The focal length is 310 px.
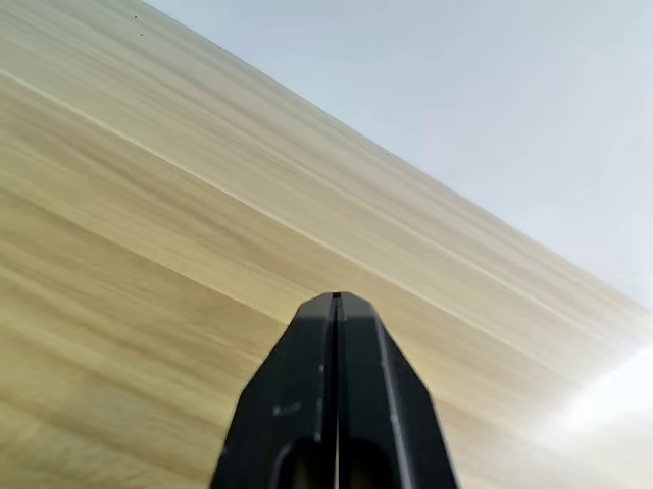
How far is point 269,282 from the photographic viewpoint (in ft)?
0.52

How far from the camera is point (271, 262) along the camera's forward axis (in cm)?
16.9

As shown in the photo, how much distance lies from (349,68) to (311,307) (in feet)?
1.62

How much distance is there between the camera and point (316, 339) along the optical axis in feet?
0.23

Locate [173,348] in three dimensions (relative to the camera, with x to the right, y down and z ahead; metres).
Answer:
(-0.060, 0.032, 0.117)

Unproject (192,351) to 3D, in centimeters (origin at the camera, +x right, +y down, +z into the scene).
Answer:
(-5.4, 3.3, 11.9)

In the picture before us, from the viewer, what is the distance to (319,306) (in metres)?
0.08

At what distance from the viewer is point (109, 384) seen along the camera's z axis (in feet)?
0.34

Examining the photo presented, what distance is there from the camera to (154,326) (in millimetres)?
119

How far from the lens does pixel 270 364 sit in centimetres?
6.6

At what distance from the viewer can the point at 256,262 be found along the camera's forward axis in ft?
0.54

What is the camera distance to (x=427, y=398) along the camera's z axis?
0.06m

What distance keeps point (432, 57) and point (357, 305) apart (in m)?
0.52

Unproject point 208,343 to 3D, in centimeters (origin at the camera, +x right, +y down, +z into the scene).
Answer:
(-4.9, 3.1, 12.3)
